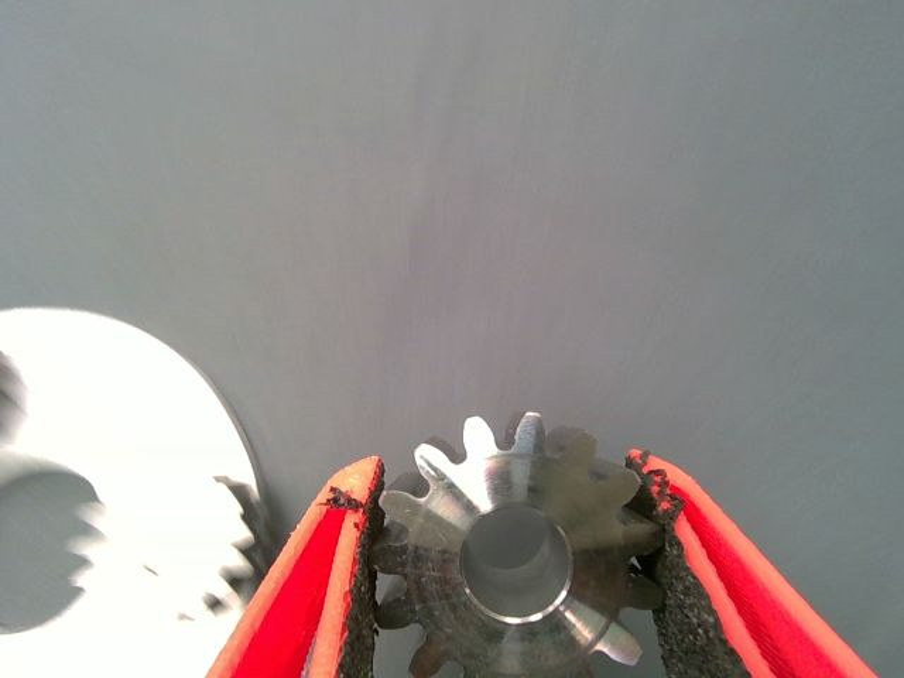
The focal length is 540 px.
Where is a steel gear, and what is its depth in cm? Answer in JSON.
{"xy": [513, 547], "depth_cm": 7.9}
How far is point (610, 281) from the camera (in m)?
0.20
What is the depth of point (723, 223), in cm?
20.6
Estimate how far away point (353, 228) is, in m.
0.19
